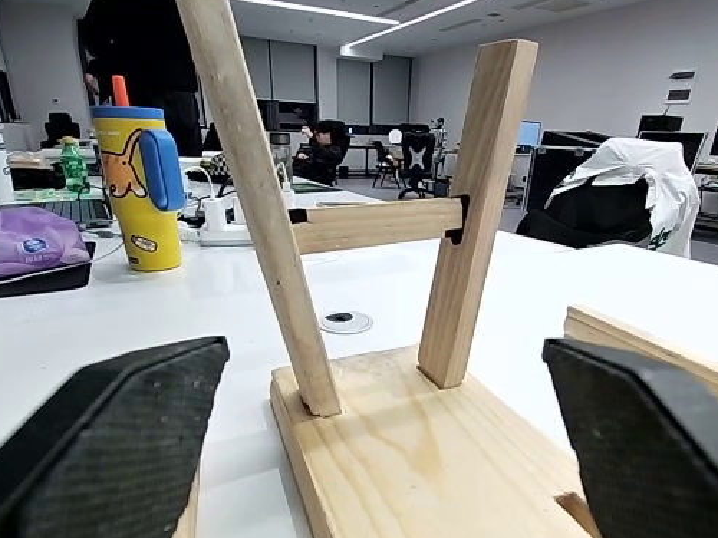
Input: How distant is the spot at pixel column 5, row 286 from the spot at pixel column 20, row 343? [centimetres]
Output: It's about 21.1 centimetres.
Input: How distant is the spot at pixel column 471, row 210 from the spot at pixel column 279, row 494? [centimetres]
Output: It's about 19.6 centimetres.
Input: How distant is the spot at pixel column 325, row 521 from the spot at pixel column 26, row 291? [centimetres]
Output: It's about 54.0 centimetres.
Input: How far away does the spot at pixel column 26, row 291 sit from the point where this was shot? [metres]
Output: I'd say 0.547 metres.
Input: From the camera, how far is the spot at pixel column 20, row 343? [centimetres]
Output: Around 41.4 centimetres.
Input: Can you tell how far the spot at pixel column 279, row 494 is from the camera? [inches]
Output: About 8.8 inches from the camera.
